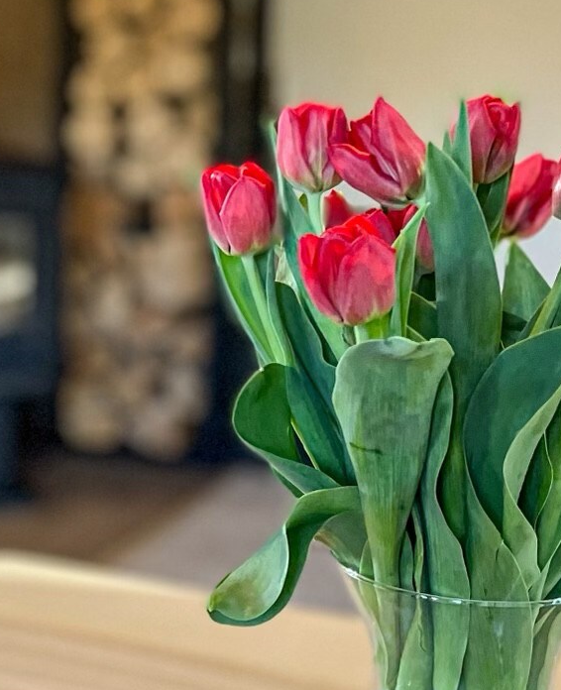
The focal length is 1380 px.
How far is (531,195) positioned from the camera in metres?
0.75

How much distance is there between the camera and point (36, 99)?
3542 millimetres

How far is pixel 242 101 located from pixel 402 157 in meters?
2.71

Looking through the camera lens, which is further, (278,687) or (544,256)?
(544,256)

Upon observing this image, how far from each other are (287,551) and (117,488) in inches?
108

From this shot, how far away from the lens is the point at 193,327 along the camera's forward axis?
3.44 metres

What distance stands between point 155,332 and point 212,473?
0.38 metres

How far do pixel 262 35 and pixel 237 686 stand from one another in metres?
2.50

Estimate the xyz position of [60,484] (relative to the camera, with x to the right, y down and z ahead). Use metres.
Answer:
(-0.53, 0.34, 3.33)

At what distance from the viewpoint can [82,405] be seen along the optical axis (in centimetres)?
352

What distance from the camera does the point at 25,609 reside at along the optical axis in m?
1.15

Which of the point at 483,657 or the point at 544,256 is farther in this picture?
the point at 544,256

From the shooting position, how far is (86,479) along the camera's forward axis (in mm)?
3381

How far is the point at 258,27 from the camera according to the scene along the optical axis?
333cm

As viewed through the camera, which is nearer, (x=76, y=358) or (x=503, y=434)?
(x=503, y=434)

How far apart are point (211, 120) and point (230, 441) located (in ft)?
2.64

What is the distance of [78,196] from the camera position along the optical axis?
3471mm

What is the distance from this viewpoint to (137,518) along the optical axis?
10.2 feet

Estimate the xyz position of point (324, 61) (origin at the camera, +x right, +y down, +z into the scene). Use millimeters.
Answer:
(108, -693, 3388)

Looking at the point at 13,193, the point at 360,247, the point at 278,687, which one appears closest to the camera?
the point at 360,247

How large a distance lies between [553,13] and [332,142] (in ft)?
8.79

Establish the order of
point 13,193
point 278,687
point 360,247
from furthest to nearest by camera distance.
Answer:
1. point 13,193
2. point 278,687
3. point 360,247

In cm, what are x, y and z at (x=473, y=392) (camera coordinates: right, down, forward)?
(9, 2, 65)
